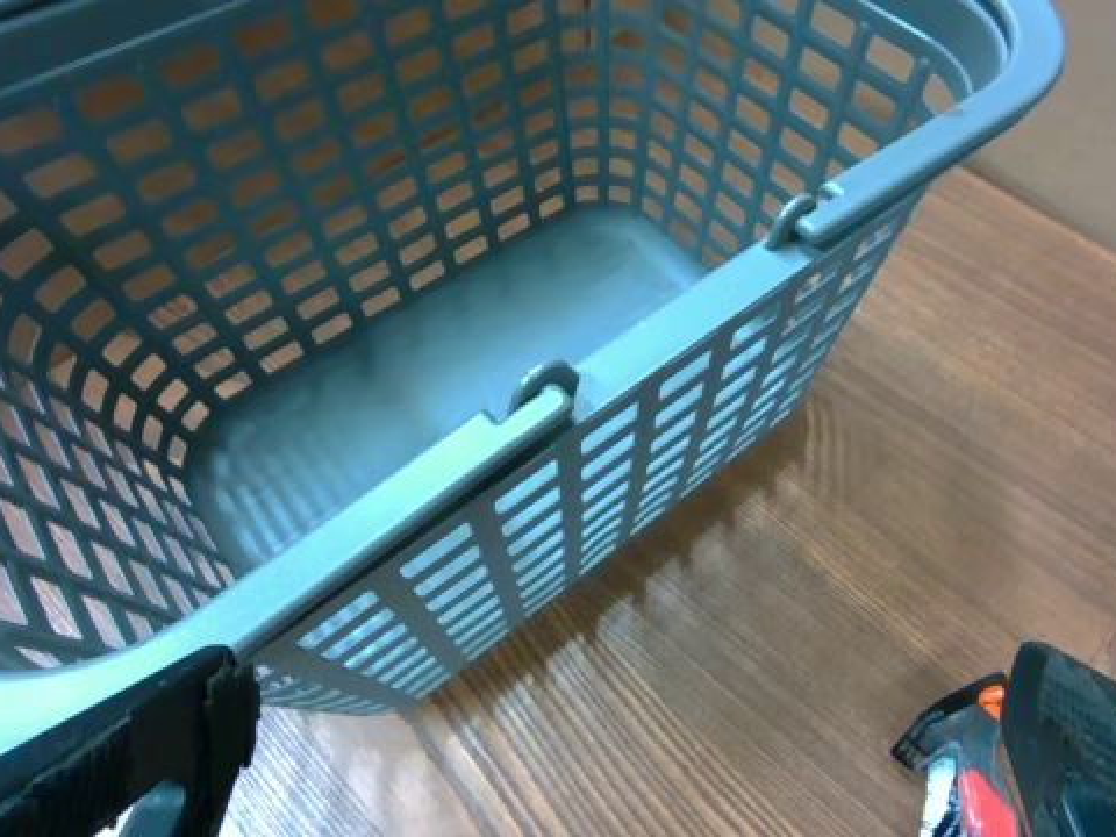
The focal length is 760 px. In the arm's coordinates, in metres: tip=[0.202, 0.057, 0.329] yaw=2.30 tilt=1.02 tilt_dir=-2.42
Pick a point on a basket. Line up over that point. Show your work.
Basket: pixel (377, 277)
Spot straight below the gripper: below the image
Offset right in the image ≈ -0.159 m
Offset up in the image ≈ 0.315 m
Image right, in the arm's axes = (cos(yaw), sin(yaw)) = (cos(2.30), sin(2.30)) = (-0.666, 0.746)
Image up, in the arm's axes = (-sin(yaw), cos(yaw)) = (-0.746, -0.666)
Move = offset right × image right + offset up × image up = -0.159 × (-0.666, 0.746) + 0.315 × (-0.746, -0.666) = (-0.129, -0.328) m
Goal = tip + move = (0.202, 0.057) + (-0.129, -0.328) = (0.073, -0.271) m
Distance to move = √((-0.129)² + (-0.328)²) = 0.352 m
Lined up to begin with (within 0.02 m)? 0.352 ≥ 0.02, so no
